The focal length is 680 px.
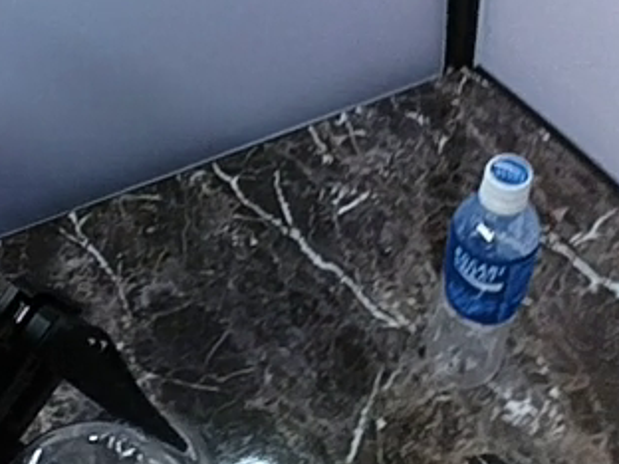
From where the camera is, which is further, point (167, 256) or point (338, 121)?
point (338, 121)

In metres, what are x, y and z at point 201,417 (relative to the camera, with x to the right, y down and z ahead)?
(-0.082, 0.148, 0.524)

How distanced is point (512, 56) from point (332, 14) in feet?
0.757

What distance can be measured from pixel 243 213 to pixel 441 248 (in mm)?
198

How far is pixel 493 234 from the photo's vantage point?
423mm

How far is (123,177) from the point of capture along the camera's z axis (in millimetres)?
747

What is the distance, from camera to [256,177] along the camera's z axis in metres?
0.712

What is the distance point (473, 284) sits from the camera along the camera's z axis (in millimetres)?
439

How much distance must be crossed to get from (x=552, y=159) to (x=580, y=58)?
0.113m

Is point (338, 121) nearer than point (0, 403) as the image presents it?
No

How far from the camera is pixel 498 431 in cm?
50.9

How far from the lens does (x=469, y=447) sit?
0.501 m

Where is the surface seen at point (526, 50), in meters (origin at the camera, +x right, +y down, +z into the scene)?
(0.263, -0.205, 0.763)

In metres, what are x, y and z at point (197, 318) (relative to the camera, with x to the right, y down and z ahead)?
(-0.097, 0.076, 0.590)

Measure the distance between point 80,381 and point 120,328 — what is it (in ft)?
1.036

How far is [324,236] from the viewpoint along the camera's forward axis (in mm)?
650

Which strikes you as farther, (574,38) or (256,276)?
(574,38)

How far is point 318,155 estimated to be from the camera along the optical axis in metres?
0.730

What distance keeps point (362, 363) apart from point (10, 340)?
339 millimetres

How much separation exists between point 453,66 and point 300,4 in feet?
0.844

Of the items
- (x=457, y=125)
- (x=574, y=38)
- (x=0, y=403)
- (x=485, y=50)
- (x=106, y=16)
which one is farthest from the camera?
(x=485, y=50)

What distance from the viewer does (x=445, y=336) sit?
50.7cm

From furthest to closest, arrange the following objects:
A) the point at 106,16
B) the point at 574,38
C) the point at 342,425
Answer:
the point at 574,38
the point at 106,16
the point at 342,425
